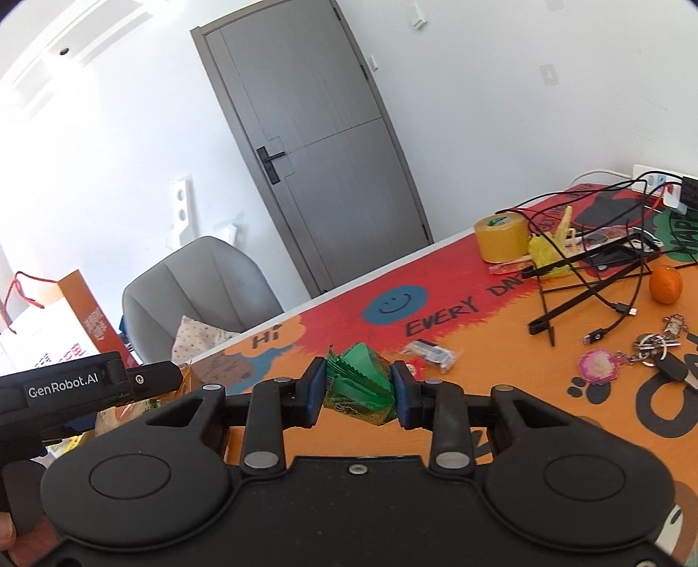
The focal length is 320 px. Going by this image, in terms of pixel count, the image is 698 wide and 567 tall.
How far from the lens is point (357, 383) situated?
0.126 m

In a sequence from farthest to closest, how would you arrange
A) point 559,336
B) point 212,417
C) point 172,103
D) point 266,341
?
point 172,103
point 266,341
point 559,336
point 212,417

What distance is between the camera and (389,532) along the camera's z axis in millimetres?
39

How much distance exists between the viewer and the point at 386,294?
49.1cm

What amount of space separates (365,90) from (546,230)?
1.644 m

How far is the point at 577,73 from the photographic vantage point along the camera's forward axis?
18.14 inches

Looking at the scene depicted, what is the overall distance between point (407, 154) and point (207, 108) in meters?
1.217

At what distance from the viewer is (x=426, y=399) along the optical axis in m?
0.096

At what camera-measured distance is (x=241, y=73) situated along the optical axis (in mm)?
1496

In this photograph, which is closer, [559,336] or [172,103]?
[559,336]

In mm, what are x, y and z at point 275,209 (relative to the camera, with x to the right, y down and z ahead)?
(-483, -461, 1837)

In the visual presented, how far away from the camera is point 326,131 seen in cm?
173.2

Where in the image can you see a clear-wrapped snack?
(430,351)

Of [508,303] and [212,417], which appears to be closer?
[212,417]

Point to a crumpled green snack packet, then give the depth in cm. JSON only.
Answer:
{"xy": [358, 388], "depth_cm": 12.6}

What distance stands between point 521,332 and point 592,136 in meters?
0.566

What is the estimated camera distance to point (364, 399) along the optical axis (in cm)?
12.4

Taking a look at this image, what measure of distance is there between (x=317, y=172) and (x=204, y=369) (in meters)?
1.538

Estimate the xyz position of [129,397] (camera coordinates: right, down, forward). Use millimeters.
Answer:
(-99, 47, 111)
